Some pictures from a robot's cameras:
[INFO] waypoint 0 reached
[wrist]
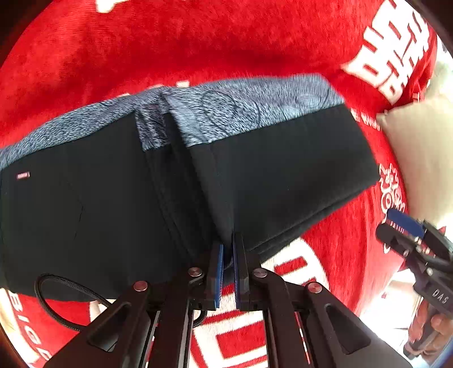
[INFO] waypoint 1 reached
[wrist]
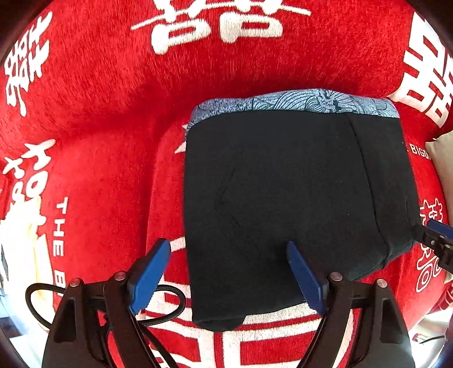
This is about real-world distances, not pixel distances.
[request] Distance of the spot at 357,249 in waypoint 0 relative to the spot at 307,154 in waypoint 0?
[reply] roughly 0.173 m
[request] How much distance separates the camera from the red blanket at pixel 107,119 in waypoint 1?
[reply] roughly 0.219 m
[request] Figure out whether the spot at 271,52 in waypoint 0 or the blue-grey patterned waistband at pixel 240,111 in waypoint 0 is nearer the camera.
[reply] the blue-grey patterned waistband at pixel 240,111 in waypoint 0
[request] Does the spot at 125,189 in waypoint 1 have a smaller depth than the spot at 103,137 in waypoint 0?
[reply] no
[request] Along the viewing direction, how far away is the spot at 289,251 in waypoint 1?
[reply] roughly 0.105 m
